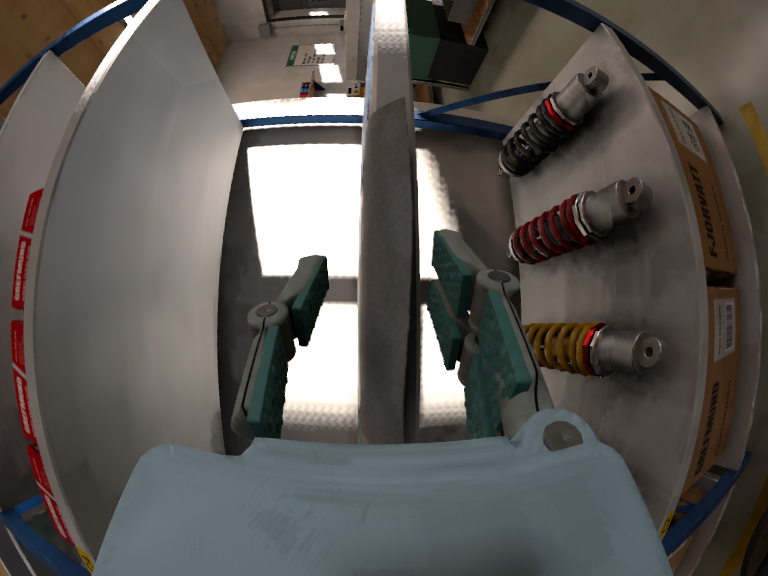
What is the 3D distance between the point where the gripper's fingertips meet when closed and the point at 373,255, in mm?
31

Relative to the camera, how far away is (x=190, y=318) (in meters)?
0.455

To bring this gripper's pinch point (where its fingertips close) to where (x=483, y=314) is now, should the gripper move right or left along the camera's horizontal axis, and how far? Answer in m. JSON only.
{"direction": "right", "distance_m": 0.033}

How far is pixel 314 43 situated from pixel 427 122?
4.674 m

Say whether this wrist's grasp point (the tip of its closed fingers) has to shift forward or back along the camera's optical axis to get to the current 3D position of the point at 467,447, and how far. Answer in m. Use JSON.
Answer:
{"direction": "back", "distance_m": 0.089}

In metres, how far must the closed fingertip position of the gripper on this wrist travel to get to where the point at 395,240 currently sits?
0.030

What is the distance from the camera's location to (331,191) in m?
0.657

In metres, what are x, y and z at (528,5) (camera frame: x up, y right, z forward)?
(1.703, 0.871, 1.036)

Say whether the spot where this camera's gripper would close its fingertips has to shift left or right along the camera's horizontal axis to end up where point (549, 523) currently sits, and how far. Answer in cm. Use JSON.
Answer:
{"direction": "right", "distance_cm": 2.3}

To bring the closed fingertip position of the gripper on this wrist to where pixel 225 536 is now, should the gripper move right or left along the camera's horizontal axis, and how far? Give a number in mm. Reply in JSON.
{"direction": "left", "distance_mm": 17}

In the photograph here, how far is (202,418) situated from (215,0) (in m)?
5.473

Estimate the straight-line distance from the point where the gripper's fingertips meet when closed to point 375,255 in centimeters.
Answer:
3.0

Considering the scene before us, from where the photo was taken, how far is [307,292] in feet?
0.357

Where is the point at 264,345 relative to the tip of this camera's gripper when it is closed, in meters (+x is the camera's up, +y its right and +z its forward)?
(-0.017, -0.033, -0.050)

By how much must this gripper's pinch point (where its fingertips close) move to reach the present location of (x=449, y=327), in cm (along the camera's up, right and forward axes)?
(-1.5, 2.8, -1.8)

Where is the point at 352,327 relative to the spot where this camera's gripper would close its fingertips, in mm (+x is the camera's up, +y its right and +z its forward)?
(-85, -66, 497)

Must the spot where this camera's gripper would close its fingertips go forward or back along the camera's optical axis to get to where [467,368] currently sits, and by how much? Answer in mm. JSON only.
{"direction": "back", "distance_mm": 27}

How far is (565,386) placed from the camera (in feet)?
1.510

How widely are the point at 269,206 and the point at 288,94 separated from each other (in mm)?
3821

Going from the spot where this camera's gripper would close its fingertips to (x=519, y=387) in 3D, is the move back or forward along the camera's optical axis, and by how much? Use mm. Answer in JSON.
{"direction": "back", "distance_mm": 78}
